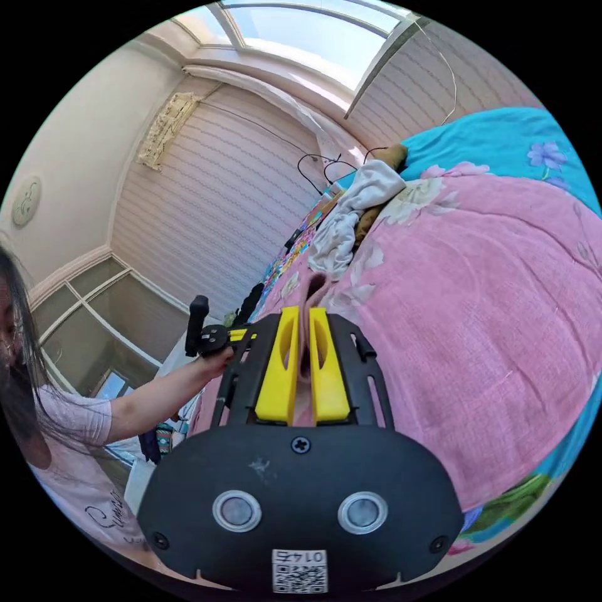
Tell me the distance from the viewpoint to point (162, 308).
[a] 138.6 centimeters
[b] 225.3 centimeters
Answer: b
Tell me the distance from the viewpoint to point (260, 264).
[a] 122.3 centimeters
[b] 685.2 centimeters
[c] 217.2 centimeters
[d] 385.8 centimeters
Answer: c
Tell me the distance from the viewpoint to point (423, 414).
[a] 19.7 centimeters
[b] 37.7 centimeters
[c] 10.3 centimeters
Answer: c
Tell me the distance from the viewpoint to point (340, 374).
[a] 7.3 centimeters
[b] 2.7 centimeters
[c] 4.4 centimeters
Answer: a
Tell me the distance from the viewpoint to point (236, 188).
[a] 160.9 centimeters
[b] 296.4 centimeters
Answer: a
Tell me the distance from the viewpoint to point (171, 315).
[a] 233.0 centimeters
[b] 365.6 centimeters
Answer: a
